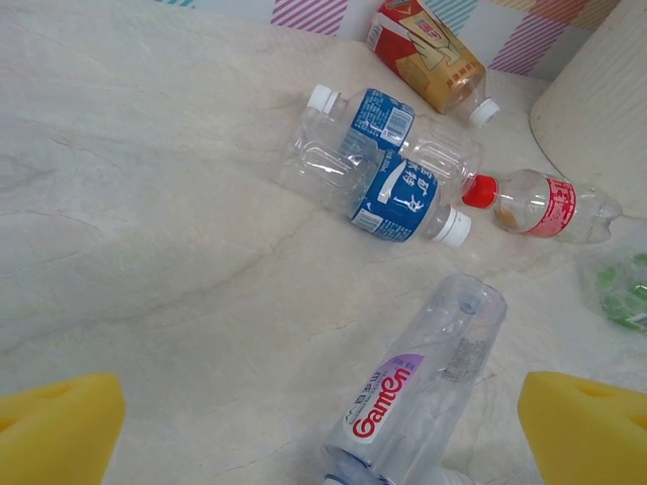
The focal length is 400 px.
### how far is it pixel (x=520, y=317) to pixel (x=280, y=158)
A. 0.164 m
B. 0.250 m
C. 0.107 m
B. 0.250 m

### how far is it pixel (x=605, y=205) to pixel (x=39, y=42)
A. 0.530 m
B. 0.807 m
A. 0.530 m

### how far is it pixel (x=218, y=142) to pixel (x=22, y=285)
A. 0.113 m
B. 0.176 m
B. 0.176 m

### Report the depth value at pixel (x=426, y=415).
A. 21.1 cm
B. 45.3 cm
A. 21.1 cm

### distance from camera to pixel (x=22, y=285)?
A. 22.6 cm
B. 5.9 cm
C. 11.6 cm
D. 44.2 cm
A. 22.6 cm

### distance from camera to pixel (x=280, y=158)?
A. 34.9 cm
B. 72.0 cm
A. 34.9 cm

